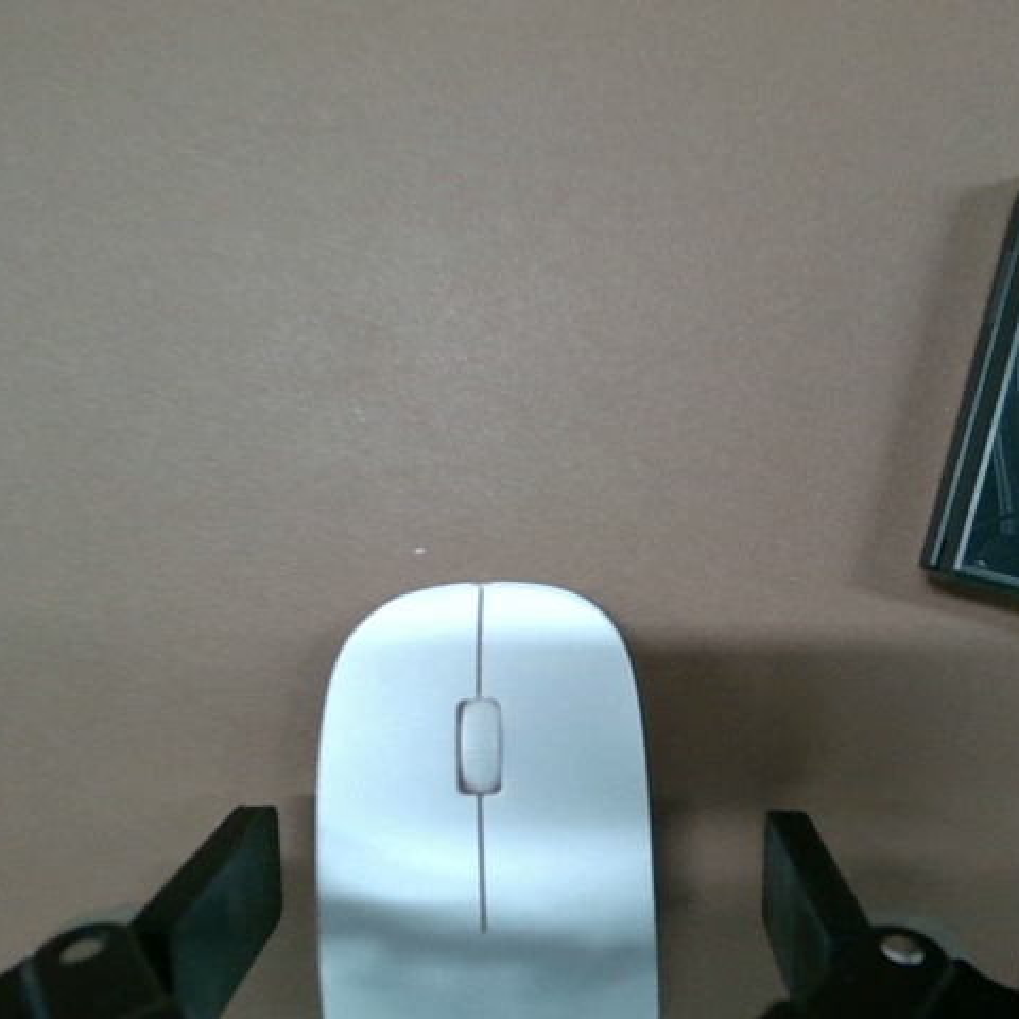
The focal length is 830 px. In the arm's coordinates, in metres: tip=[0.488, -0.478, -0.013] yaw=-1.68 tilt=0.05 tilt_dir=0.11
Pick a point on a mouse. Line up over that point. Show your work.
Mouse: pixel (487, 831)
Where the gripper would land: (523, 829)
Gap right in the image ≈ -0.004 m
Gap up in the image ≈ 0.011 m
Image right, in the arm's axes = (cos(yaw), sin(yaw)) = (cos(-1.68), sin(-1.68)) = (-0.109, -0.994)
Image up, in the arm's axes = (-sin(yaw), cos(yaw)) = (0.994, -0.109)
Move = gap right × image right + gap up × image up = -0.004 × (-0.109, -0.994) + 0.011 × (0.994, -0.109) = (0.011, 0.003) m
Goal = tip + move = (0.488, -0.478) + (0.011, 0.003) = (0.499, -0.475) m
Length of the move = √(0.011² + 0.003²) = 0.011 m
Lined up already (within 0.02 m)? 0.011 < 0.02, so yes
